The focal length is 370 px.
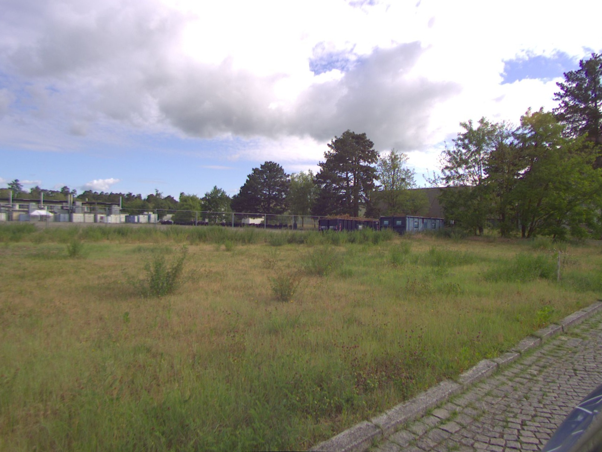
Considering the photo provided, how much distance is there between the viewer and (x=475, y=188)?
2962 cm

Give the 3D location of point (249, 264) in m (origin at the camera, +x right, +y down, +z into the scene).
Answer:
(-1.60, 1.14, 11.53)

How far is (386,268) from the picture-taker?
35.6 ft

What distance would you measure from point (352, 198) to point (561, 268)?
56.0 metres

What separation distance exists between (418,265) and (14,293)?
961 cm

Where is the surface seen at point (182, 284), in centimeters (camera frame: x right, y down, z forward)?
(-254, 120, 794)

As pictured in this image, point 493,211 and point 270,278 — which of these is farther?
point 493,211

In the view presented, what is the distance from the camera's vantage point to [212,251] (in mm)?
15104

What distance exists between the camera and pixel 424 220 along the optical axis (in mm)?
31242

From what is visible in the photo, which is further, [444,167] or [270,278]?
[444,167]

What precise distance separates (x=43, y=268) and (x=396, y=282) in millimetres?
9337

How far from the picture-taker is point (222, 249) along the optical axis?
16.0 metres

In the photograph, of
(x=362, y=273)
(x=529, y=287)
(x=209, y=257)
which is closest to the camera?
(x=529, y=287)

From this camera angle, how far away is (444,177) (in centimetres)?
3344

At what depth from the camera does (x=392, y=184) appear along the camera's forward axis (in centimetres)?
6831

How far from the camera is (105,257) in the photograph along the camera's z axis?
12668 mm

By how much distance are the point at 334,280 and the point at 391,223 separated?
17.2m

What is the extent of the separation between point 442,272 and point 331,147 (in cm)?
6571

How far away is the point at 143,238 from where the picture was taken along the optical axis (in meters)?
20.3

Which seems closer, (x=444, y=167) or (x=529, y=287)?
(x=529, y=287)

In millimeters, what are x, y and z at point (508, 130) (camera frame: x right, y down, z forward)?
(16055, -7100, 29484)

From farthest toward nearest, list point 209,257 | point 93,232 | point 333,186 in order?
point 333,186
point 93,232
point 209,257

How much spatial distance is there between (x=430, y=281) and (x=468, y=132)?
95.8ft
